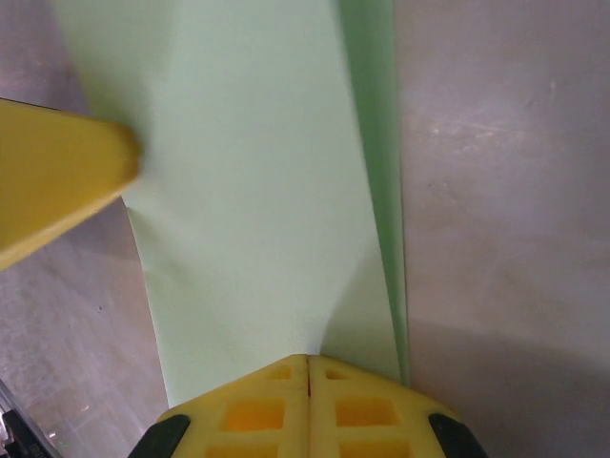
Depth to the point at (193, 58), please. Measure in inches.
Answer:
3.6 in
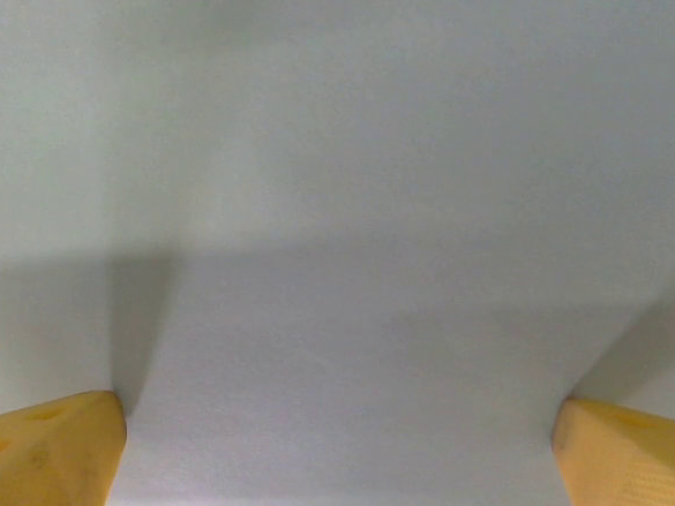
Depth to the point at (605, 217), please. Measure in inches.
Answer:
2.9 in
